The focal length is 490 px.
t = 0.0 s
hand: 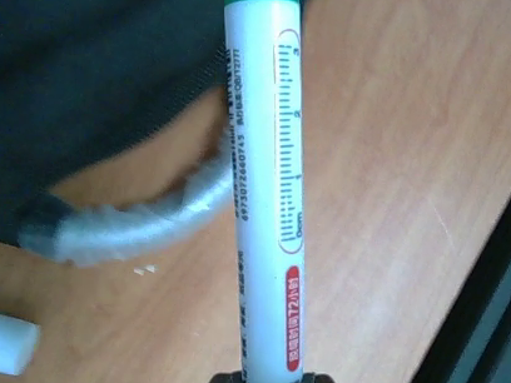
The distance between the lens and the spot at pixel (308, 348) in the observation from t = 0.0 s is 20.7 centimeters.
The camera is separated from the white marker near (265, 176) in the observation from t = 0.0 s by 8.0 centimeters.
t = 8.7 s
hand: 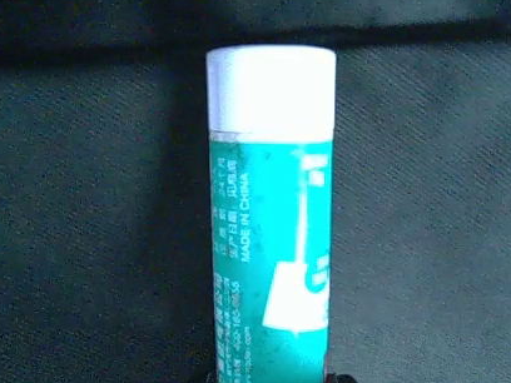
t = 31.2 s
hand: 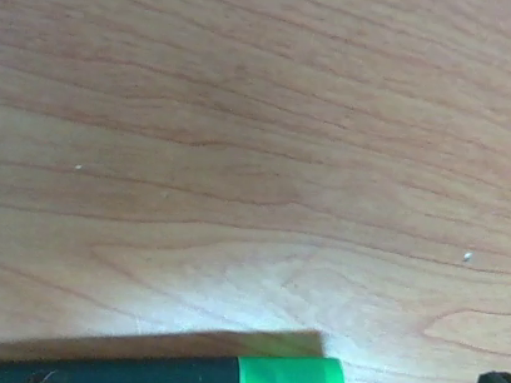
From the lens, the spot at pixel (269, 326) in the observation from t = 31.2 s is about 15.1 centimeters away.
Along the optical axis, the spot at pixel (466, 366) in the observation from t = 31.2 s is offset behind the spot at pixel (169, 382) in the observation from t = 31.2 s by 3.4 centimeters.
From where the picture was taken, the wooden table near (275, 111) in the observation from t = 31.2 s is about 14.6 centimeters away.
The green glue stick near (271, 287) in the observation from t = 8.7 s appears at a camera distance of 7.6 centimeters.
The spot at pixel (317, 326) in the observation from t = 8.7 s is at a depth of 8.0 centimeters.
